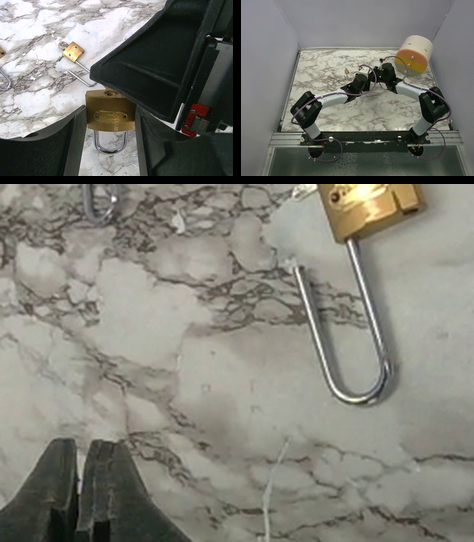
Of the spot at pixel (257,287) and the spot at pixel (42,313), which is a longer way from the camera? Answer in a sentence.
Answer: Seen from the camera, of the spot at pixel (257,287) and the spot at pixel (42,313) the further one is the spot at pixel (42,313).
Along the viewing direction, how far away is the spot at pixel (183,283) in cm? Answer in a sentence.
Answer: Seen from the camera, the spot at pixel (183,283) lies at a depth of 29.1 centimeters.
How far away does the spot at pixel (114,475) sit from the point where this was shot in cm? Answer in a sentence.
Answer: The spot at pixel (114,475) appears at a camera distance of 11.7 centimeters.
the depth at the spot at pixel (8,526) in cm? Answer in a sentence.
Answer: The z-distance from the camera to the spot at pixel (8,526) is 9.3 centimeters.
Quick one: depth of the spot at pixel (96,311) in cm? Answer in a sentence.
Answer: The distance between the lens and the spot at pixel (96,311) is 31.5 centimeters.
How far is the spot at pixel (181,337) from where the picture was taken in cm? Answer in a sentence.
Answer: The estimated depth of the spot at pixel (181,337) from the camera is 28.9 centimeters.
